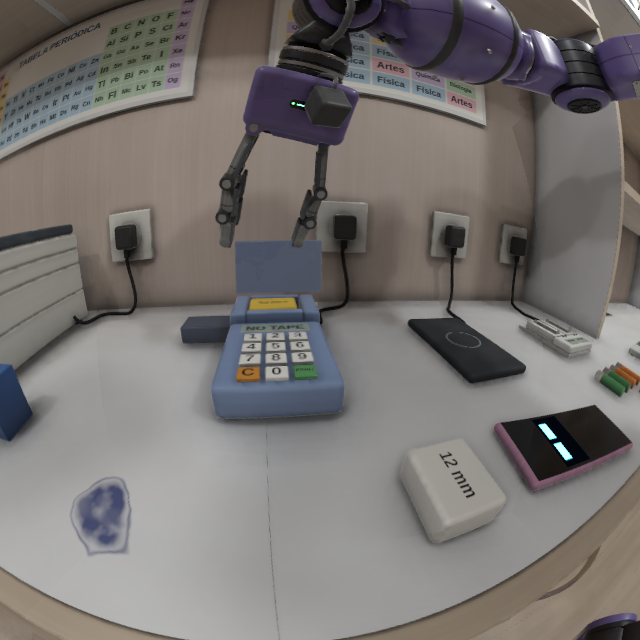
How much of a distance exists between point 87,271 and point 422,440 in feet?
1.89

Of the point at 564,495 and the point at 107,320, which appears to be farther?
the point at 107,320

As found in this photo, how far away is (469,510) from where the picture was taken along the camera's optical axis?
10.3 cm

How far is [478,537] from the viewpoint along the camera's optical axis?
10.7cm

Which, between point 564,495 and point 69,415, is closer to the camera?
point 564,495

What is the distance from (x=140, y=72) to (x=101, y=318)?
43.7cm

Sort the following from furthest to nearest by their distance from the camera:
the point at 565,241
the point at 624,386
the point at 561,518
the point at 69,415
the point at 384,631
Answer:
the point at 565,241
the point at 624,386
the point at 69,415
the point at 561,518
the point at 384,631

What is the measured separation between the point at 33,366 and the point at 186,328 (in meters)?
0.23

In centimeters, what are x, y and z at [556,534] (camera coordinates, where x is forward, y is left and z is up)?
(9.1, -14.0, -12.7)

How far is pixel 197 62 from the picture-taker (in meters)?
0.30

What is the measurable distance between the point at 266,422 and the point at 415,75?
57.6 cm

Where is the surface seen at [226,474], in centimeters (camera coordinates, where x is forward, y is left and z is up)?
(15.4, 5.9, -9.7)

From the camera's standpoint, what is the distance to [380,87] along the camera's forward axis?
0.36 m

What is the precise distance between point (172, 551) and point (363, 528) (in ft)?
0.34

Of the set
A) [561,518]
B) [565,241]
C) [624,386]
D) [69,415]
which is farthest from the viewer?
[565,241]

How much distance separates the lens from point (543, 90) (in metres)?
0.20

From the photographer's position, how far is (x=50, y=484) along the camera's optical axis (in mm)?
106

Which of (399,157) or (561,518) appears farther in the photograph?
(399,157)

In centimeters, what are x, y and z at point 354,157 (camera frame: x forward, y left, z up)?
(41.1, -5.6, 26.6)

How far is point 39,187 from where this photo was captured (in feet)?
1.03

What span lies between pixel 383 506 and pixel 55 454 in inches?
9.31

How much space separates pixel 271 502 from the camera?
138mm

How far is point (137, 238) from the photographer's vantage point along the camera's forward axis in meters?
0.39
